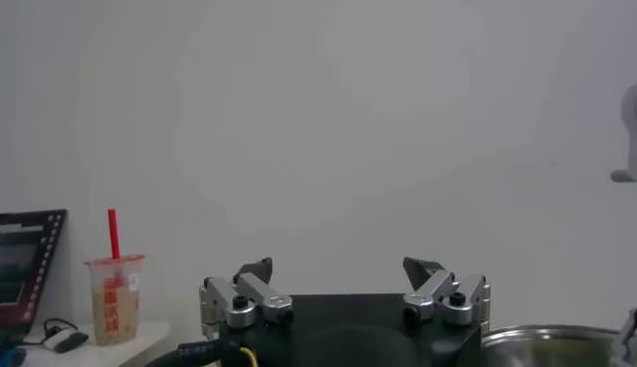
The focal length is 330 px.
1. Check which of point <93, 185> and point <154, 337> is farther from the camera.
point <93, 185>
